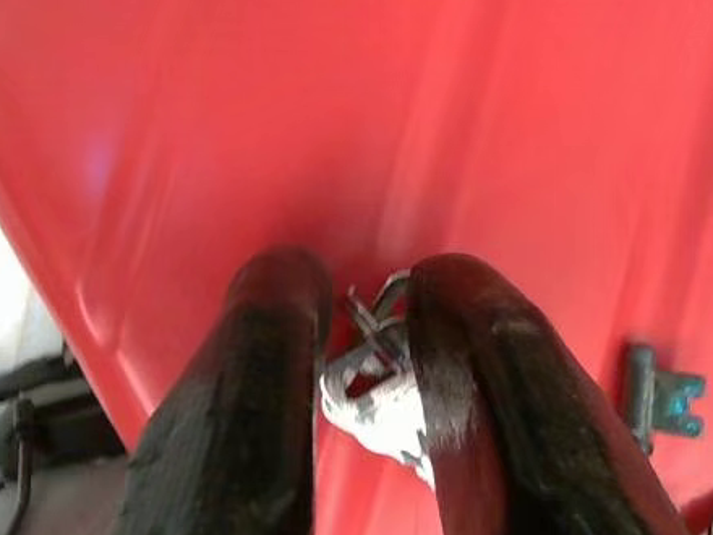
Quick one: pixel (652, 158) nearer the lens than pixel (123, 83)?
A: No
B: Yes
A
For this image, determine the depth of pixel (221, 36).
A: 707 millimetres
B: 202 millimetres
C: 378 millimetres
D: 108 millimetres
D
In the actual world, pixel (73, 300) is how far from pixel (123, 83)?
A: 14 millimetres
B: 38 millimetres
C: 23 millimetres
B
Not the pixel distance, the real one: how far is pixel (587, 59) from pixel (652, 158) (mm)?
24 millimetres
